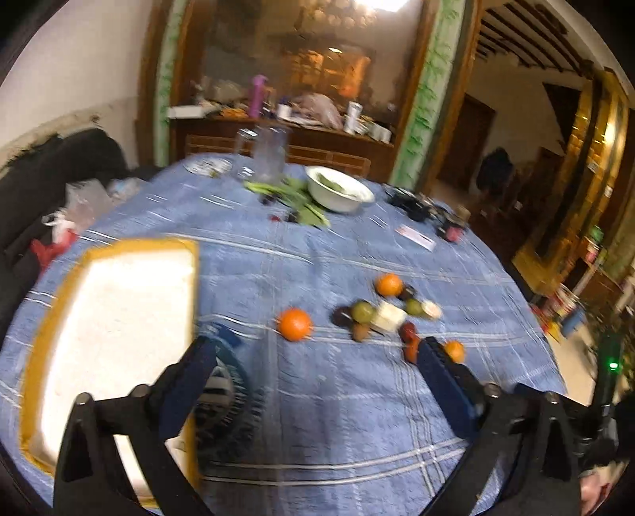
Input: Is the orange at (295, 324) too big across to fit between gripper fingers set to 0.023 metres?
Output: Yes.
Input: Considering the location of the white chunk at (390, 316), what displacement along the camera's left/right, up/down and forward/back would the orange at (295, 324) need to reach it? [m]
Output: right: 0.105; up: 0.002; forward: 0.024
